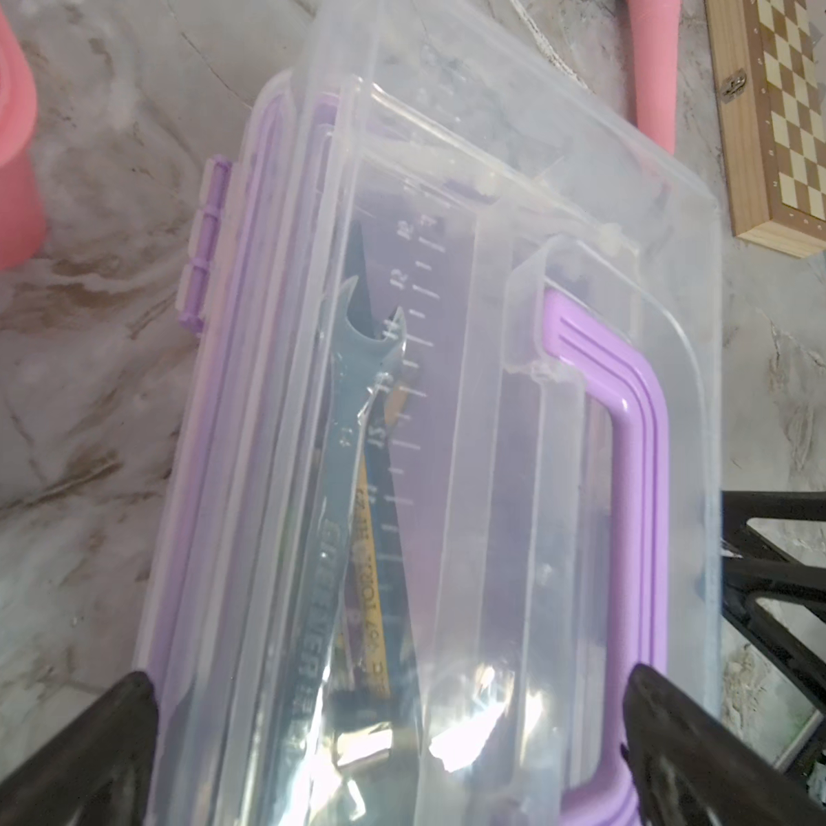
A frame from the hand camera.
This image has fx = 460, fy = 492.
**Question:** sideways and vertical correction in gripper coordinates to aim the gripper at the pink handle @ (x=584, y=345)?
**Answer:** 4.9 cm to the right, then 5.3 cm up.

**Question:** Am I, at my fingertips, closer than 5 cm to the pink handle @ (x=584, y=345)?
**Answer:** No.

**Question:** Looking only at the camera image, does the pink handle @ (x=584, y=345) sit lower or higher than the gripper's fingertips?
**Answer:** Higher.

